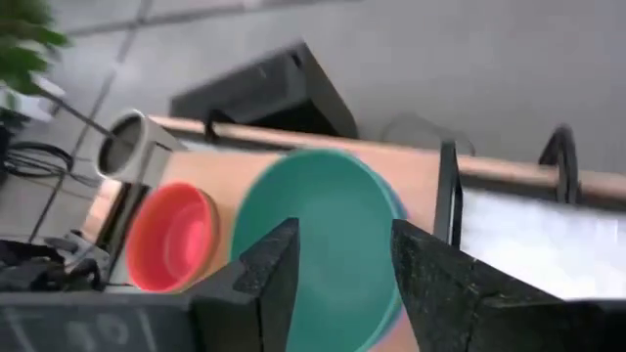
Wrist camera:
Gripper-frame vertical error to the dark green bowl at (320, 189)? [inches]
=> 2.1 in down
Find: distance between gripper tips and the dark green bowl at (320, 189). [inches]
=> 6.9 in
